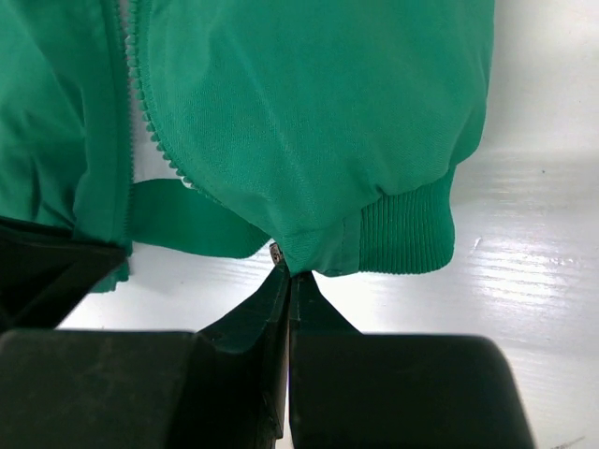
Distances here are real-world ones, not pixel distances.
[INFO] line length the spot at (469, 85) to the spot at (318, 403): 4.8 inches
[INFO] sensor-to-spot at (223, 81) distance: 4.6 inches
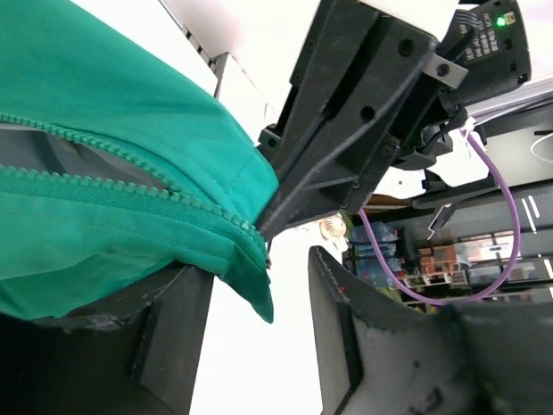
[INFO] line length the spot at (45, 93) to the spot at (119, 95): 0.9 inches
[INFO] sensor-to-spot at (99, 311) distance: 2.9 inches
